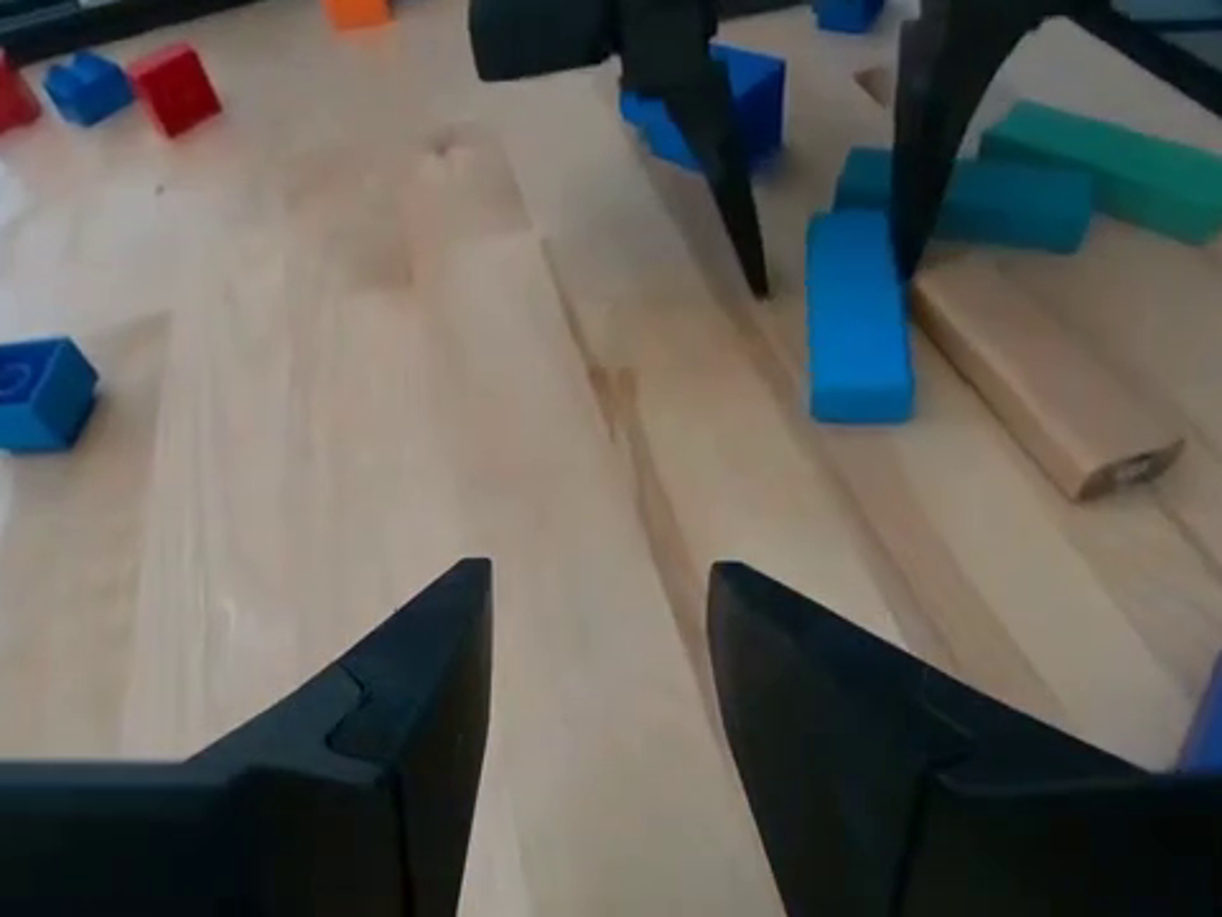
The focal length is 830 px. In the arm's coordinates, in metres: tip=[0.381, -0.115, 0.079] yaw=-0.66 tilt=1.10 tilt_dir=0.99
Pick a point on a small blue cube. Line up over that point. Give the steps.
Small blue cube: at (26, 396)
Where the gripper would land: (638, 828)
Error right in the picture: about -0.183 m
Error up in the picture: about 0.136 m
Picture right, in the arm's axes = (cos(yaw), sin(yaw)) = (cos(-0.66), sin(-0.66)) = (0.790, -0.613)
Picture up, in the arm's axes = (-sin(yaw), cos(yaw)) = (0.613, 0.790)
Move = error right * picture right + error up * picture up = -0.183 * (0.790, -0.613) + 0.136 * (0.613, 0.790) = (-0.061, 0.220) m
Target = tip + move = (0.381, -0.115) + (-0.061, 0.220) = (0.320, 0.105) m
Length of the move = sqrt((-0.061)^2 + 0.220^2) = 0.228 m
Lined up already (within 0.02 m)? 0.228 >= 0.02, so no
